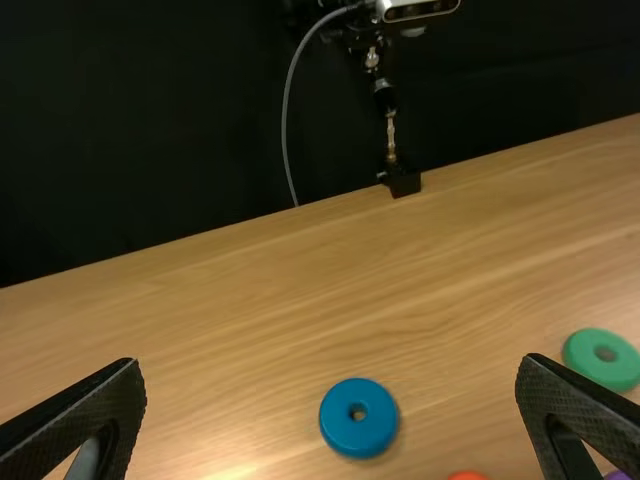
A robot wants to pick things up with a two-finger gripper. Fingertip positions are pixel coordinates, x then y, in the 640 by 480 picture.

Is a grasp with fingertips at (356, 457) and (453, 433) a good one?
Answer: No

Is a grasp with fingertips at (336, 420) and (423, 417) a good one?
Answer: No

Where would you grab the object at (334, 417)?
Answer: [[309, 428], [409, 414]]

